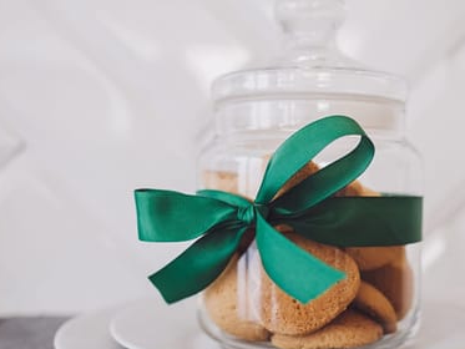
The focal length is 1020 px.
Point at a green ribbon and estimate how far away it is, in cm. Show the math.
Position in the image: (272, 211)
Edges: (140, 238), (419, 198)
Size in pixels = √((419 − 140)² + (238 − 198)²) = 282 px
Physical size ≈ 15.0 cm
Depth = focal length × physical size / size in pixels = 1020 × 15.0 / 282 = 54.3 cm
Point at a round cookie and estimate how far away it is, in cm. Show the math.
Position in the image: (334, 334)
Edges: (272, 344), (380, 327)
Size in pixels = √((380 − 272)² + (344 − 327)²) = 109 px
Physical size ≈ 5.8 cm
Depth = focal length × physical size / size in pixels = 1020 × 5.8 / 109 = 54.3 cm
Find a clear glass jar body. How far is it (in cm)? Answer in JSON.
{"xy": [368, 269], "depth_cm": 56.9}
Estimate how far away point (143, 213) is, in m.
0.555
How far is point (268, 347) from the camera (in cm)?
55.9
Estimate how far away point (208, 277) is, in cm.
56.0
